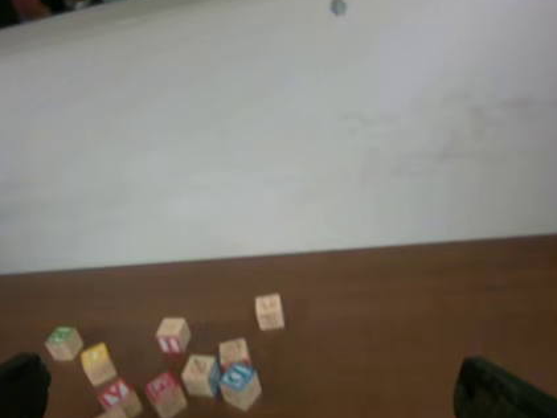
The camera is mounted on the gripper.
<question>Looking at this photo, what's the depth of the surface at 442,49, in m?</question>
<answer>0.505 m</answer>
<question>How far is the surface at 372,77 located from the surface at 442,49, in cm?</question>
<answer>8.1 cm</answer>
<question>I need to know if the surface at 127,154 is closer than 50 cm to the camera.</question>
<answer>No</answer>
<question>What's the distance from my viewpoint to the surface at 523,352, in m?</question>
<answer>0.445 m</answer>
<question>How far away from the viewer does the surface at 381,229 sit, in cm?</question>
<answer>63.2 cm</answer>
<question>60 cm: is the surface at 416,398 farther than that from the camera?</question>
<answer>No</answer>
